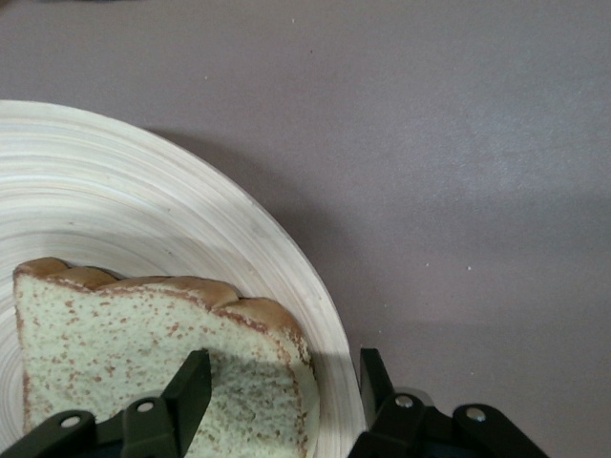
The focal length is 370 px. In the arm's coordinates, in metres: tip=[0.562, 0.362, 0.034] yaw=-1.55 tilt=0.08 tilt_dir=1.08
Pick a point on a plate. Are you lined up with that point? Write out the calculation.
Plate: pixel (100, 193)
Where the gripper would land: (283, 364)
Gap right in the image ≈ -0.079 m
Gap up in the image ≈ 0.077 m
Image right, in the arm's axes = (cos(yaw), sin(yaw)) = (cos(-1.55), sin(-1.55)) = (0.021, -1.000)
Image up, in the arm's axes = (-sin(yaw), cos(yaw)) = (1.000, 0.021)
Move = gap right × image right + gap up × image up = -0.079 × (0.021, -1.000) + 0.077 × (1.000, 0.021) = (0.075, 0.081) m
Goal = tip + move = (0.562, 0.362) + (0.075, 0.081) = (0.637, 0.443) m
Distance to move = √(0.075² + 0.081²) = 0.110 m
Lined up (within 0.02 m)? 0.110 ≥ 0.02, so no
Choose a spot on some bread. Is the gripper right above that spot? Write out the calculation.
Bread: pixel (105, 339)
Where the gripper would land: (283, 364)
Gap right in the image ≈ -0.076 m
Gap up in the image ≈ 0.014 m
Image right, in the arm's axes = (cos(yaw), sin(yaw)) = (cos(-1.55), sin(-1.55)) = (0.021, -1.000)
Image up, in the arm's axes = (-sin(yaw), cos(yaw)) = (1.000, 0.021)
Move = gap right × image right + gap up × image up = -0.076 × (0.021, -1.000) + 0.014 × (1.000, 0.021) = (0.012, 0.076) m
Goal = tip + move = (0.562, 0.362) + (0.012, 0.076) = (0.574, 0.438) m
Distance to move = √(0.012² + 0.076²) = 0.077 m
Lined up (within 0.02 m)? 0.077 ≥ 0.02, so no
